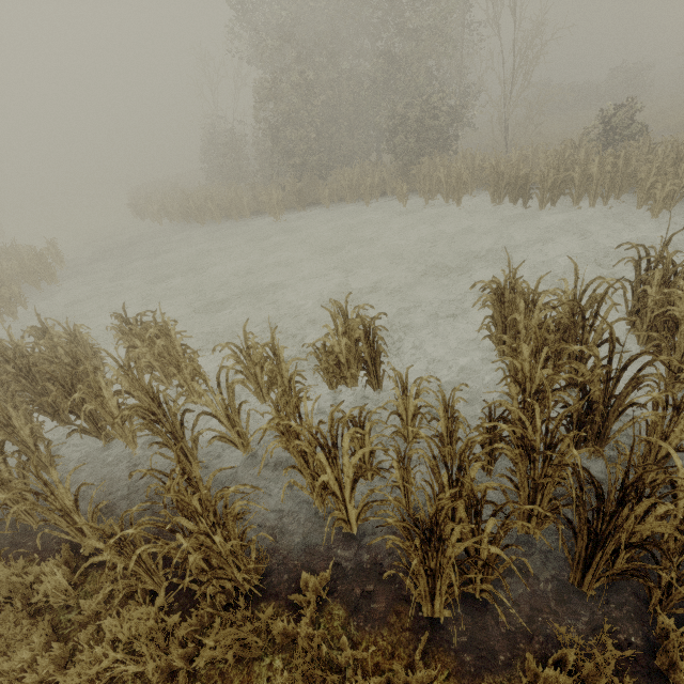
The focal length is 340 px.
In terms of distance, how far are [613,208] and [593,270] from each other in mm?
5081

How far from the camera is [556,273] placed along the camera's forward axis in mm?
8852

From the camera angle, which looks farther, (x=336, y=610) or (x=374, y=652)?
(x=336, y=610)

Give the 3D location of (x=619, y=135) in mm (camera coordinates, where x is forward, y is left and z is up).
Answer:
(14219, -11531, 8598)

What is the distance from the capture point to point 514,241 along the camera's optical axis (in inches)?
436

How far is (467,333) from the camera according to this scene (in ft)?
24.2

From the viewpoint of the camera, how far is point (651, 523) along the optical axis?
2.56 metres

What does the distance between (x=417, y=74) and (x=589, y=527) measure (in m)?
21.3

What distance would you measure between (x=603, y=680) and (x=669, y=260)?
553cm

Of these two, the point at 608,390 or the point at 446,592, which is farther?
the point at 608,390

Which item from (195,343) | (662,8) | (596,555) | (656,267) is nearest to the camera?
(596,555)

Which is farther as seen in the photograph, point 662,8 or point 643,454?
point 662,8

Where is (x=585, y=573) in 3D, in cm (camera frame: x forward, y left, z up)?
(320, -228, -217)

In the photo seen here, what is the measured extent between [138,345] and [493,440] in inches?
275

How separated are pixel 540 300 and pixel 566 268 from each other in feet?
15.9

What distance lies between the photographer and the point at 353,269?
1160 cm

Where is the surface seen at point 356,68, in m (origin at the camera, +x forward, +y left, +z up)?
(22.02, -0.93, 17.58)

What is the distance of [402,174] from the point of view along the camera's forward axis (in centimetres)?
1922

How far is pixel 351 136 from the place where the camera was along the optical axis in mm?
22688

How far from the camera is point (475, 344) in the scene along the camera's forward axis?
7023mm

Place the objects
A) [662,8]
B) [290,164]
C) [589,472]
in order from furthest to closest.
[662,8] > [290,164] > [589,472]

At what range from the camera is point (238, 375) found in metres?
7.62

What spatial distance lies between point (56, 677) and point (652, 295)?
28.8 feet
